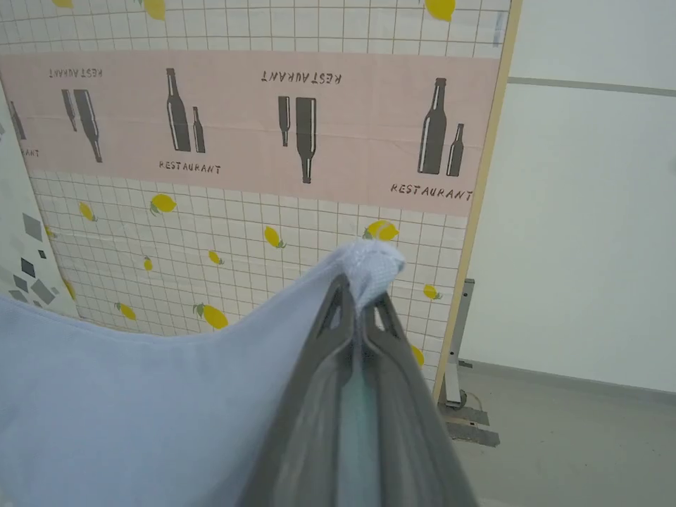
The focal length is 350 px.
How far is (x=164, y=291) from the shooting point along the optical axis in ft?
3.538

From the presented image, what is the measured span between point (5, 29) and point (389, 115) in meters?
0.995

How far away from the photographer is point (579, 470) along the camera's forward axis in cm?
84.8

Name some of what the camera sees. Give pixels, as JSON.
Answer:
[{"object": "garment", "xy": [374, 265]}]

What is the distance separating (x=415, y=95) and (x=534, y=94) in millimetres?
306

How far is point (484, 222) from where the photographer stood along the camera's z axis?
904 mm

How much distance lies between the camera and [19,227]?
3.722 ft

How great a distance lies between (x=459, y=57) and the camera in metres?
0.625

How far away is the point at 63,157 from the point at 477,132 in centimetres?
107.5

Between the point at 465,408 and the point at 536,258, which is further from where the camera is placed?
the point at 465,408

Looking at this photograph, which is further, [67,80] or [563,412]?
[563,412]

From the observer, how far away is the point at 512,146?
81.5 centimetres

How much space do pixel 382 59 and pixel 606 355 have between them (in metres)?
1.000

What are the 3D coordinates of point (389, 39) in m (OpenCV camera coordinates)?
(0.096, -0.400, 0.643)

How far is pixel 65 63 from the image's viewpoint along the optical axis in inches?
32.93

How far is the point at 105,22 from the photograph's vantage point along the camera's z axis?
0.769 meters

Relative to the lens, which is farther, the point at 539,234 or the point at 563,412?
the point at 563,412

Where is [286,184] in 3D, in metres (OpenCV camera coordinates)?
(-0.118, -0.161, 0.819)
